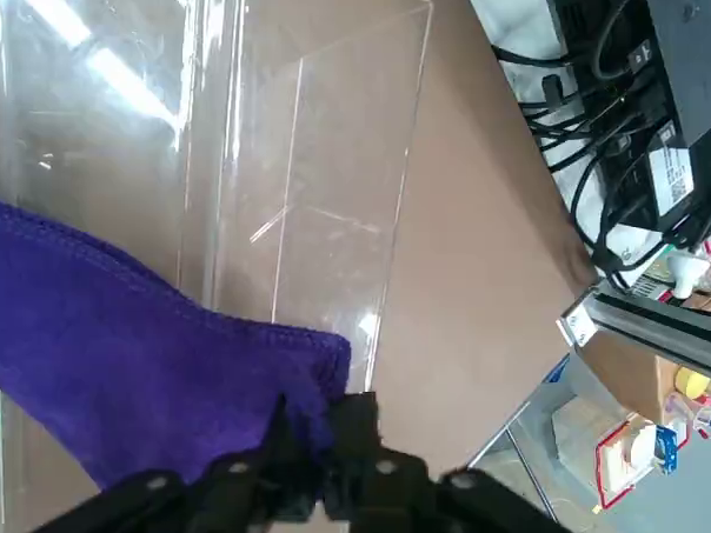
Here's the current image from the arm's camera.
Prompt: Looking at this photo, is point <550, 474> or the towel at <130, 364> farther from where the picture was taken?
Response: point <550, 474>

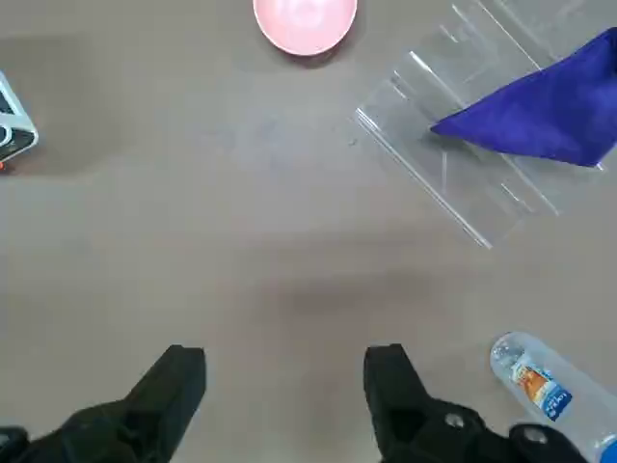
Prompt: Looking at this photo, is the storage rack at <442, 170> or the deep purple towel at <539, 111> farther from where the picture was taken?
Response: storage rack

